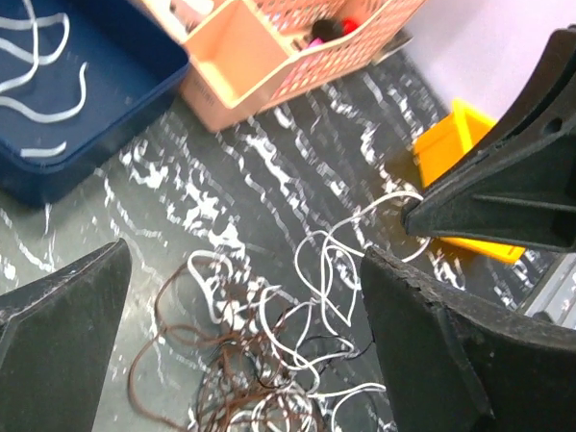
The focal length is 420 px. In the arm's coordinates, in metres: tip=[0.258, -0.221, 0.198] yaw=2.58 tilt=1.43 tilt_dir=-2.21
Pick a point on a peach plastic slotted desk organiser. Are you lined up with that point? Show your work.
Peach plastic slotted desk organiser: at (251, 70)
Where the gripper would land if lowered straight down: (122, 348)
Error right in the image ≈ 0.079 m
Error up in the image ≈ 0.276 m
Image right, in the arm's axes = (cos(yaw), sin(yaw)) = (cos(2.58), sin(2.58)) = (-0.846, 0.533)
Image up, in the arm's axes = (-sin(yaw), cos(yaw)) = (-0.533, -0.846)
Move = error right × image right + error up × image up = 0.079 × (-0.846, 0.533) + 0.276 × (-0.533, -0.846) = (-0.214, -0.191) m
Goal = tip + move = (0.258, -0.221) + (-0.214, -0.191) = (0.044, -0.412) m
Length of the move = √((-0.214)² + (-0.191)²) = 0.287 m
Lined up (within 0.02 m)? 0.287 ≥ 0.02, so no
